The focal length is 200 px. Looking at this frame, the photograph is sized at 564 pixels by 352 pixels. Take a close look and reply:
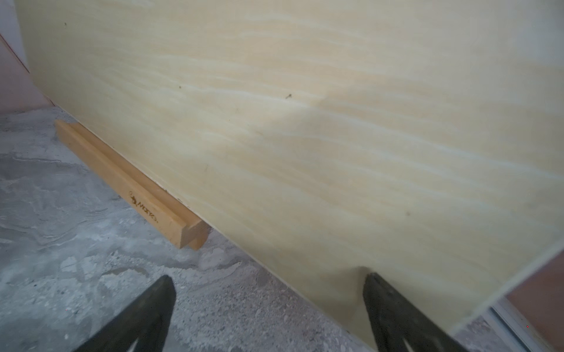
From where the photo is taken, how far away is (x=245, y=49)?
0.09 m

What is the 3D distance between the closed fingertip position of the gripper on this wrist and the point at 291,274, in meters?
0.02

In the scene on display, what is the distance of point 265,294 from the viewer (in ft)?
0.55

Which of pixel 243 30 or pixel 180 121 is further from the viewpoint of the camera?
pixel 180 121

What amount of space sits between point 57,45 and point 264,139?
9.12 inches

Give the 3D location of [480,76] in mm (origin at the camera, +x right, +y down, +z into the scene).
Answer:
(63, -27, 60)

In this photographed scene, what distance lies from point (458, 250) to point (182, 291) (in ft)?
0.61

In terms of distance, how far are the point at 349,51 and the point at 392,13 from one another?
0.051 feet

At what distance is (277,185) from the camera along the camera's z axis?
0.342 ft

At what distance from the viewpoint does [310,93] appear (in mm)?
84

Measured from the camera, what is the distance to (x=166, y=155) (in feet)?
0.48

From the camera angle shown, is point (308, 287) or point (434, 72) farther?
point (308, 287)

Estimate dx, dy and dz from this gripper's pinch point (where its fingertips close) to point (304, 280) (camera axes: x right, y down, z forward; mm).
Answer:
(18, 6, 17)

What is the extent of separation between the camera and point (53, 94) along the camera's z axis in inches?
8.72

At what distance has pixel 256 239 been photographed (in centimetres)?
12.3

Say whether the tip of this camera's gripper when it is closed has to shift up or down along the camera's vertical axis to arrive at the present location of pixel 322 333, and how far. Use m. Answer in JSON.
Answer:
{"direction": "down", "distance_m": 0.066}

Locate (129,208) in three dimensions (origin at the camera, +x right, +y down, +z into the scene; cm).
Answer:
(-15.4, 3.5, 21.3)

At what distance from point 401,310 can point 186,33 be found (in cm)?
15.3

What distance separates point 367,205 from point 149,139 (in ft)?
0.51

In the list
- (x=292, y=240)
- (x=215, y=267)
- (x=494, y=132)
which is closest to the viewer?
(x=494, y=132)

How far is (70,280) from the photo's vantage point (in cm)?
16.7

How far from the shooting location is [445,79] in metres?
0.06

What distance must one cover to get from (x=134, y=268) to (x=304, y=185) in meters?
0.18

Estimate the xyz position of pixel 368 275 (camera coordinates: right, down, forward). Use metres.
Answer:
(0.045, 0.044, 0.091)

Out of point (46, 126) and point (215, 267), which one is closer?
point (215, 267)

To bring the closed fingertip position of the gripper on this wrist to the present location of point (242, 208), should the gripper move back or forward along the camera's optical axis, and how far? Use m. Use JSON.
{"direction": "forward", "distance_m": 0.026}

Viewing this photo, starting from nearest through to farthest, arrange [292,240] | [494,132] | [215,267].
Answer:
1. [494,132]
2. [292,240]
3. [215,267]
